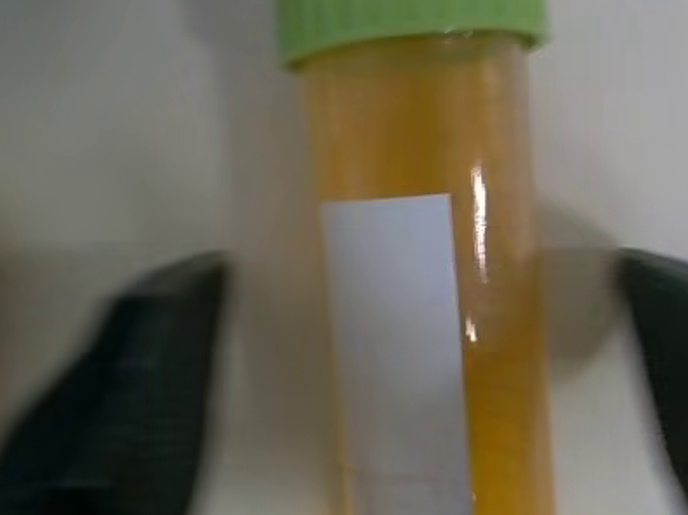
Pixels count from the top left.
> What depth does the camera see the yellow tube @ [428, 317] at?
about 0.085 meters
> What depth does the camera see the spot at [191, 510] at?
about 0.089 meters
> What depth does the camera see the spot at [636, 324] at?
about 0.095 meters
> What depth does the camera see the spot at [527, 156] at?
about 0.090 meters
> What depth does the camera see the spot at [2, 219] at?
about 0.112 meters
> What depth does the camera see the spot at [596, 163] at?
about 0.100 meters
